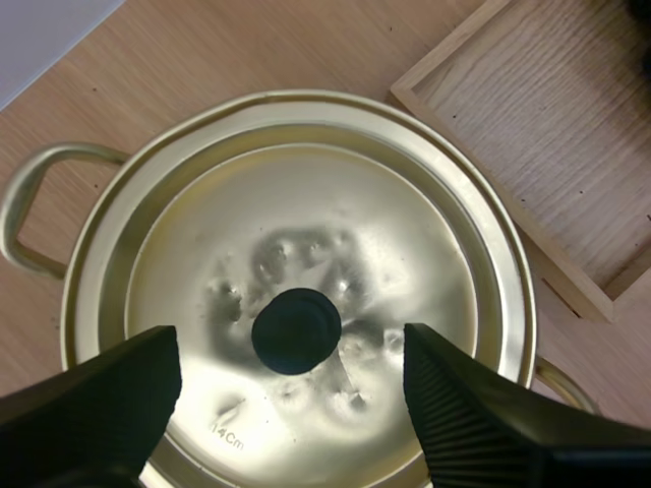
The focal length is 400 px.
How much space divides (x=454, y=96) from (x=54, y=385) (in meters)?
0.21

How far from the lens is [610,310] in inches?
7.51

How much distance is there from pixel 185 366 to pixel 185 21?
0.627 feet

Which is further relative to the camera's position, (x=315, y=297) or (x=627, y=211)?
(x=627, y=211)

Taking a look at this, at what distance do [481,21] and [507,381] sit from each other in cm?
19.0

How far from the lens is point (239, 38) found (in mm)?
223

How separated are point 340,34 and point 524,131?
0.379 ft

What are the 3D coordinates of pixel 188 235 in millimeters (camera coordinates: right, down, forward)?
(-53, -3, 146)

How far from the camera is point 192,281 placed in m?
0.14

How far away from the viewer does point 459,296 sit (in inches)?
5.72

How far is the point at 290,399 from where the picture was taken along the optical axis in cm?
13.9

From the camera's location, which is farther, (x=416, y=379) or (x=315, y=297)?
(x=315, y=297)

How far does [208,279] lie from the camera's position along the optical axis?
0.472 ft

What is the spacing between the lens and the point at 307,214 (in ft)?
0.47

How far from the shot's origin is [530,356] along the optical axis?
5.56 inches

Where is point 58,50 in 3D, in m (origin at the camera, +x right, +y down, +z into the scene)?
(-0.153, -0.108, 0.218)
